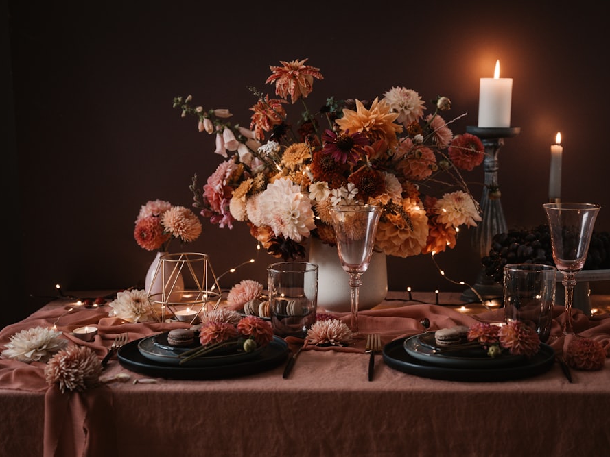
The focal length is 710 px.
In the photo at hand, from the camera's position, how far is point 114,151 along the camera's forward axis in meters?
1.86

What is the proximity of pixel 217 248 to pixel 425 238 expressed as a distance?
666 mm

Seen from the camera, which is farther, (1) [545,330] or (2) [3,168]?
(2) [3,168]

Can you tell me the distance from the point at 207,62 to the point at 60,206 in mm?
543

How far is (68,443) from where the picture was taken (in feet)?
3.33

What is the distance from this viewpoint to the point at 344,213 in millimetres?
1223

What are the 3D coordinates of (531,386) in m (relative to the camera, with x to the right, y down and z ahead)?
(0.33, 0.23, 1.03)

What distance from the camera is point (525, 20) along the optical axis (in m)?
1.73

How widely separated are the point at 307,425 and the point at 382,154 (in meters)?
0.57

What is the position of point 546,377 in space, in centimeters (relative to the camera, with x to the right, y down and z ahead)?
(36, 22, 107)

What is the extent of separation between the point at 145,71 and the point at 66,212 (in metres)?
0.42

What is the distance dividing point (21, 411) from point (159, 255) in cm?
59

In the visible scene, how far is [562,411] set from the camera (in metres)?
1.01

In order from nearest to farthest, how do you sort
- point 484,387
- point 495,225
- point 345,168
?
point 484,387 < point 345,168 < point 495,225

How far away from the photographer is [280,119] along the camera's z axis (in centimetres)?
147

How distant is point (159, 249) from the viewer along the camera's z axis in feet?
5.36

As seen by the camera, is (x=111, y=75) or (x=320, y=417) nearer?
(x=320, y=417)

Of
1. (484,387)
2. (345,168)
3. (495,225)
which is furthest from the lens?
(495,225)

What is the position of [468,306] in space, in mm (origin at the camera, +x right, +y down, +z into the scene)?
(370, 177, 1618)

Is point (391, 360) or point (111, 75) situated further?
point (111, 75)

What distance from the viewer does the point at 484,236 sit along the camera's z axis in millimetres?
1683

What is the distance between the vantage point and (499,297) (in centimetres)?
164

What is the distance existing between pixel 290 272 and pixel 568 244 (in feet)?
1.55
